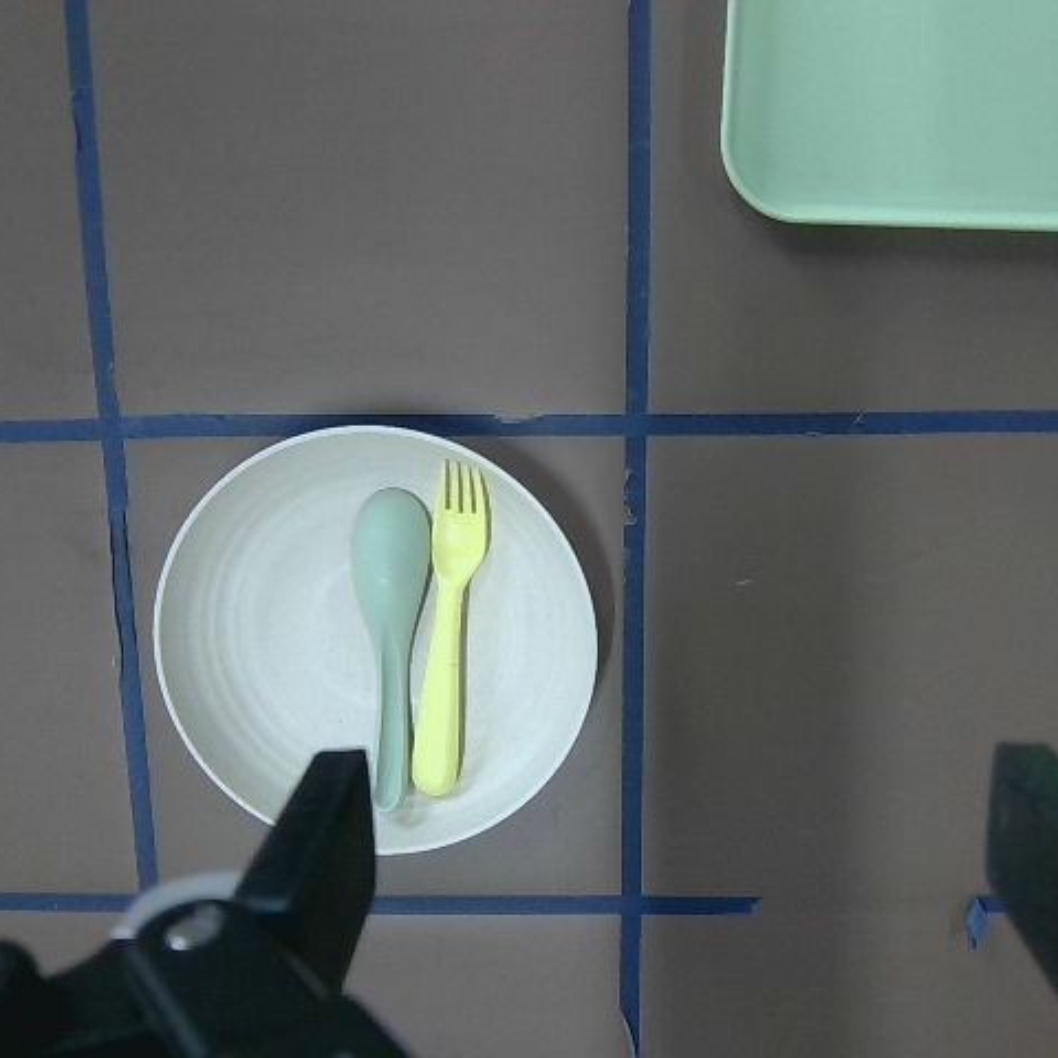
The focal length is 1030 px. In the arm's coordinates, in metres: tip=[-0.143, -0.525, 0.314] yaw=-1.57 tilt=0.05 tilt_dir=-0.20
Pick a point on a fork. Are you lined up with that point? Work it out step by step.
Fork: at (461, 512)
Going straight down, the gripper lands at: (639, 498)
Offset right in the picture ≈ -0.081 m
Offset up in the picture ≈ -0.004 m
Picture right, in the arm's axes = (cos(yaw), sin(yaw)) = (cos(-1.57), sin(-1.57)) = (0.001, -1.000)
Picture up, in the arm's axes = (-sin(yaw), cos(yaw)) = (1.000, 0.001)
Move = offset right × picture right + offset up × picture up = -0.081 × (0.001, -1.000) + (-0.004) × (1.000, 0.001) = (-0.004, 0.081) m
Goal = tip + move = (-0.143, -0.525) + (-0.004, 0.081) = (-0.147, -0.444) m
Length of the move = √((-0.004)² + 0.081²) = 0.081 m
Lined up (within 0.02 m)? 0.081 ≥ 0.02, so no
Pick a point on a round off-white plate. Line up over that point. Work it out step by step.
Round off-white plate: at (265, 671)
Going straight down, the gripper lands at: (639, 498)
Offset right in the picture ≈ -0.178 m
Offset up in the picture ≈ -0.080 m
Picture right, in the arm's axes = (cos(yaw), sin(yaw)) = (cos(-1.57), sin(-1.57)) = (0.001, -1.000)
Picture up, in the arm's axes = (-sin(yaw), cos(yaw)) = (1.000, 0.001)
Move = offset right × picture right + offset up × picture up = -0.178 × (0.001, -1.000) + (-0.080) × (1.000, 0.001) = (-0.080, 0.178) m
Goal = tip + move = (-0.143, -0.525) + (-0.080, 0.178) = (-0.223, -0.347) m
Length of the move = √((-0.080)² + 0.178²) = 0.195 m
Lined up already (within 0.02 m)? 0.195 ≥ 0.02, so no
